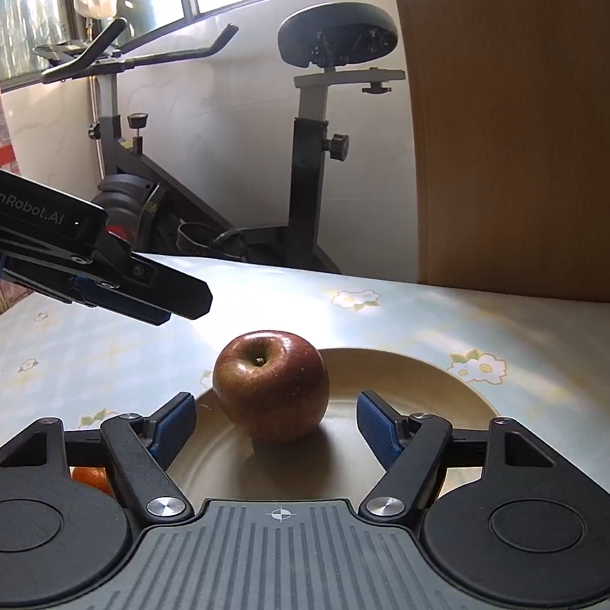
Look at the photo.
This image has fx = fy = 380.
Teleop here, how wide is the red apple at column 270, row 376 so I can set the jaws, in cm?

6 cm or so.

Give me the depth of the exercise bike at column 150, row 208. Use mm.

894 mm from the camera.

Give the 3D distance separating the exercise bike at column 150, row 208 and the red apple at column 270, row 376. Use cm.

Just about 83 cm.

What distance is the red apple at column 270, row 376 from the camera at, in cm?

I'd say 18 cm.

